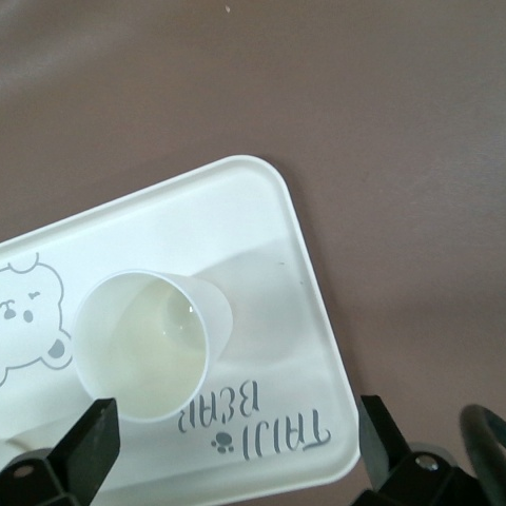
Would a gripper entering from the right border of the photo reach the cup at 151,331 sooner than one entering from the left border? No
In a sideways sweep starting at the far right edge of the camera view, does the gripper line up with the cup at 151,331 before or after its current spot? After
